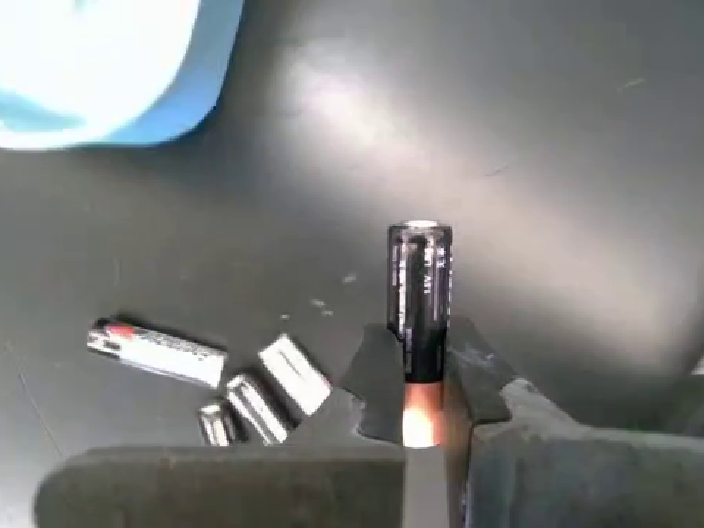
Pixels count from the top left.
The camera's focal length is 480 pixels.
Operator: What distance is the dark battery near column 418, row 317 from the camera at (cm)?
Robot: 9.4 cm.
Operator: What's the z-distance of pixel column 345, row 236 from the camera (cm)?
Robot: Pixel column 345, row 236 sits about 17.3 cm away.
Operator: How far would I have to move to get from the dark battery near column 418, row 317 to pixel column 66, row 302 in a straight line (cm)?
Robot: Just about 14.1 cm.
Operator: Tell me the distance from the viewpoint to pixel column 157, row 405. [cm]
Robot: Its depth is about 17.6 cm.
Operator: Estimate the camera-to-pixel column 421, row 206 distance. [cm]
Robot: Pixel column 421, row 206 sits about 17.4 cm away.
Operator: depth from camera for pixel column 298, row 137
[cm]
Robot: That's 16.9 cm.
